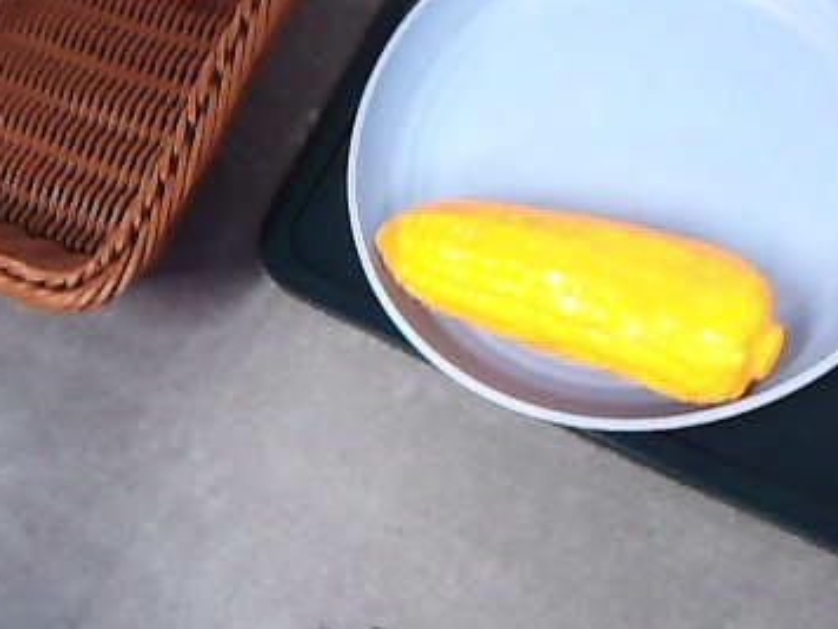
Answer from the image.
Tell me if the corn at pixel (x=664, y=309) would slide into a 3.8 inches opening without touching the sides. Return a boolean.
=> True
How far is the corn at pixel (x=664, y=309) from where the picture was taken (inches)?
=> Estimated at 12.7 inches.
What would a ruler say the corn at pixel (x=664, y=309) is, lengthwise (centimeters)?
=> Maybe 13.1 centimeters.
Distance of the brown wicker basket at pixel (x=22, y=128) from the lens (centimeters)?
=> Depth: 46.0 centimeters.
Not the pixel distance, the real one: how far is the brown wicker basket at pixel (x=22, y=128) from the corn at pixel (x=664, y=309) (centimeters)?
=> Around 28.8 centimeters.
